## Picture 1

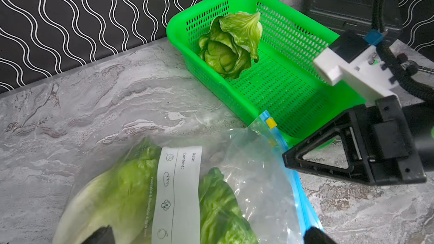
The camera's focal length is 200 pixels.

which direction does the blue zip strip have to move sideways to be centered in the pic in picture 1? left
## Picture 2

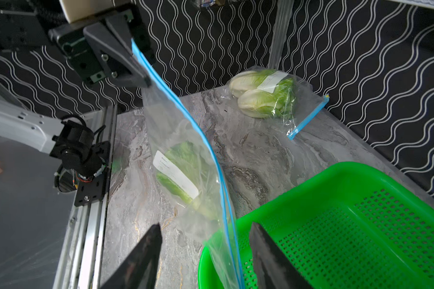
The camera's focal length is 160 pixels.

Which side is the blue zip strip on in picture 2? left
